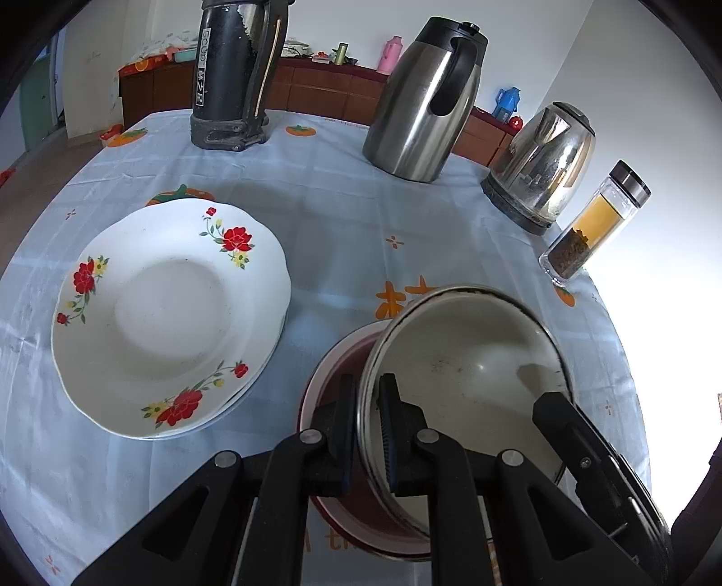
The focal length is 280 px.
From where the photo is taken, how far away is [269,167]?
11.83 inches

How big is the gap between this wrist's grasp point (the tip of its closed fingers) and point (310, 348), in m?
0.07

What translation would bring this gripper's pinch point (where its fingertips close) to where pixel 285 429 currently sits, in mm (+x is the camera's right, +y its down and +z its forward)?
(-48, 38, 24)

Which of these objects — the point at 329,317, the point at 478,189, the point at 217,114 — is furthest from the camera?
the point at 478,189

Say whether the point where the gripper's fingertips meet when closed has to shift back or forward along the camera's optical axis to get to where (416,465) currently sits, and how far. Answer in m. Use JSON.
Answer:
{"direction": "back", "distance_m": 0.063}

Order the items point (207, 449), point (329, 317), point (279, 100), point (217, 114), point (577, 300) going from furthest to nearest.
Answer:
point (279, 100) > point (577, 300) > point (217, 114) > point (329, 317) > point (207, 449)

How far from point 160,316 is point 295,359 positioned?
101 mm

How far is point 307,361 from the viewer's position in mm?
183

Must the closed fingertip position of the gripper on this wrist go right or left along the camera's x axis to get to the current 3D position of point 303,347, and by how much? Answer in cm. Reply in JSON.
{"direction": "left", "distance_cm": 4.1}

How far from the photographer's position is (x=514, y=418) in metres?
0.12

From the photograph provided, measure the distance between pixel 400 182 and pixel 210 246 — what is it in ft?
0.91

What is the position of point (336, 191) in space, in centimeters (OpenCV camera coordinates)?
(-3.2, -14.0, 30.4)

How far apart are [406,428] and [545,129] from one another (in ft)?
1.56

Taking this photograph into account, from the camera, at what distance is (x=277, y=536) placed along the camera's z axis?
0.134 ft

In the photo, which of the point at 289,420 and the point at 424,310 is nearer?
the point at 424,310

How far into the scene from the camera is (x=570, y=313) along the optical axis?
31.7 cm

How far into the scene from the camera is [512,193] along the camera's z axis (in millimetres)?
398

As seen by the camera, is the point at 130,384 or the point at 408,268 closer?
the point at 130,384

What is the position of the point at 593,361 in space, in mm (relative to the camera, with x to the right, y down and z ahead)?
(314, 70, 279)

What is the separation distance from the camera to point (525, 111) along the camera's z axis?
169.9cm

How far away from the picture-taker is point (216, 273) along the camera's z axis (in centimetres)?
17.9

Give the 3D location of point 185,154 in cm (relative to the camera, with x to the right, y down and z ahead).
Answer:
(-25.0, -21.9, 28.3)

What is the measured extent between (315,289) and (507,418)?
6.46 inches

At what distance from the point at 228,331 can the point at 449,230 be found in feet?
0.90

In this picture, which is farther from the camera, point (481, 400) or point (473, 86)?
point (473, 86)

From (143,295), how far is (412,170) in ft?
1.18

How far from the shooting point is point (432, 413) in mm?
124
